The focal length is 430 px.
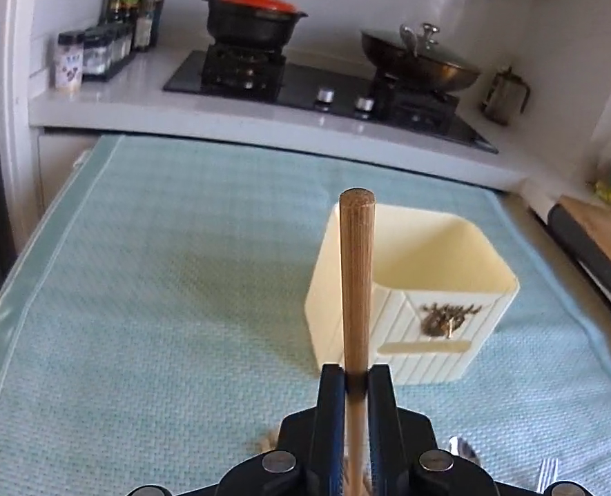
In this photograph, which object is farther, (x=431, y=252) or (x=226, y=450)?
(x=431, y=252)

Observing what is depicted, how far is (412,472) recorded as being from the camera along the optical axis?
0.232ft

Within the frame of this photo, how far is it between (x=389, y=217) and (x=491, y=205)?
46.9cm

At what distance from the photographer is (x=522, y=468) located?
1.065 feet

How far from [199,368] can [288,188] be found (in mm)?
359

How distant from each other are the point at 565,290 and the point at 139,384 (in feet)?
2.073

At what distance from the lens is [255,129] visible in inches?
28.56

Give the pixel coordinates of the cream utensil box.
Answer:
(424, 289)

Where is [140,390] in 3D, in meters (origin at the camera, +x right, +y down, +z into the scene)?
(-0.141, 0.117, 0.326)

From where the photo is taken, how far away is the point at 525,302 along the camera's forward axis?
547 millimetres

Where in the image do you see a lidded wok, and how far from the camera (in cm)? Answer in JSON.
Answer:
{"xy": [421, 61], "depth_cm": 85.2}

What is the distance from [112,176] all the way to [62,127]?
23.2 centimetres

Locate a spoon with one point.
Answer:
(462, 448)

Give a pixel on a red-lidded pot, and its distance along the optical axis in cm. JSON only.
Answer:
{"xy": [255, 16], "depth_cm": 81.4}

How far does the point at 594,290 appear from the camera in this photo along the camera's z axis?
629 mm

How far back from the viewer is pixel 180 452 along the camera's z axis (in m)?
0.290

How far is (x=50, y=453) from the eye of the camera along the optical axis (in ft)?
0.844

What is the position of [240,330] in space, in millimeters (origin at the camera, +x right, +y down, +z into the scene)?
(-63, 79, 404)

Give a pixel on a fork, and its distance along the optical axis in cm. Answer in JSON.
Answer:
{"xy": [545, 472], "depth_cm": 32.1}

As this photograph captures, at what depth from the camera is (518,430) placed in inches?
14.08

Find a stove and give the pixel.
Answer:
(328, 89)

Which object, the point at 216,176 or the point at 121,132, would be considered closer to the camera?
the point at 216,176

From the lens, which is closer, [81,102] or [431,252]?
[431,252]
